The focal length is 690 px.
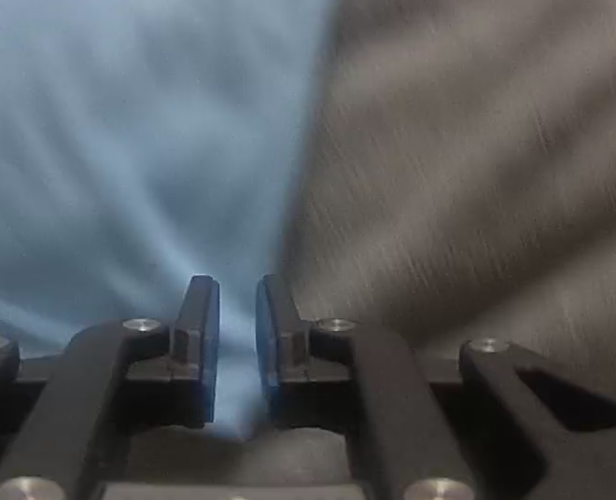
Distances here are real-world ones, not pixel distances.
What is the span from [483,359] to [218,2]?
188 mm

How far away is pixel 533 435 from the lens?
7.3 centimetres

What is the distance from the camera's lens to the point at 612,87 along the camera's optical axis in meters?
0.24

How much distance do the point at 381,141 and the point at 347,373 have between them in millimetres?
138

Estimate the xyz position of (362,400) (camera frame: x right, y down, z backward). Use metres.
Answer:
(0.007, 0.019, -0.084)

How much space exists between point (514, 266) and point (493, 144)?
0.139 ft

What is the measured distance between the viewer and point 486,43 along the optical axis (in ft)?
0.79

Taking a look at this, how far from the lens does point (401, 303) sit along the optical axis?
0.21 meters

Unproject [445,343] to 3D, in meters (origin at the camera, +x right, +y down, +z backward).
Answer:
(0.041, 0.028, -0.204)

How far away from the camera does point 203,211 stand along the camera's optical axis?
0.697ft

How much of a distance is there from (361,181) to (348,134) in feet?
0.06

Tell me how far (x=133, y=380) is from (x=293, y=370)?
0.02 m

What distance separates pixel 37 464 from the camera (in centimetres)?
6.5

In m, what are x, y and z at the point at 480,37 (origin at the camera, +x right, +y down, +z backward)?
(0.064, -0.076, -0.240)

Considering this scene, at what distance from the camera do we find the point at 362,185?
0.22 meters

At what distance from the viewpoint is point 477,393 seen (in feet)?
0.29

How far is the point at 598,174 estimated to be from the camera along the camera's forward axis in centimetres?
22.4
